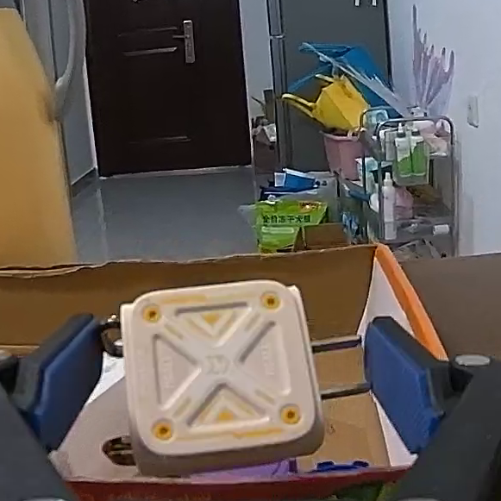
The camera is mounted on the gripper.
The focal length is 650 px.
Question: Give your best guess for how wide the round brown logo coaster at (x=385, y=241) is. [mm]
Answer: Can't see any round brown logo coaster

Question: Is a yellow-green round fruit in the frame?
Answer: No

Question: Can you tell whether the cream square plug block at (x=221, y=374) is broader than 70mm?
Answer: No

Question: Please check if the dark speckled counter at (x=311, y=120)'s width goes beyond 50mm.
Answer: Dark speckled counter not found

